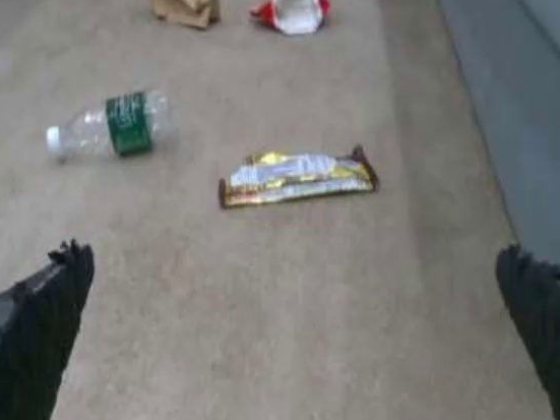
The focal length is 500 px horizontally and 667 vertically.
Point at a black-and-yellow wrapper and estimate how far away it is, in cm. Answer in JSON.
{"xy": [299, 176], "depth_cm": 66.7}
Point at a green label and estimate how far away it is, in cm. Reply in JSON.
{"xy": [115, 126], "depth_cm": 69.8}
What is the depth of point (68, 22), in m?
1.090
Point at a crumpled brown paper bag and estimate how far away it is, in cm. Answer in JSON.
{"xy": [183, 0], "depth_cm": 103.6}
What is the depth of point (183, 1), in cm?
103.6
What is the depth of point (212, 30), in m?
1.034
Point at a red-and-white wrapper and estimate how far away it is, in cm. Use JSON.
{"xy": [290, 8], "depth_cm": 99.5}
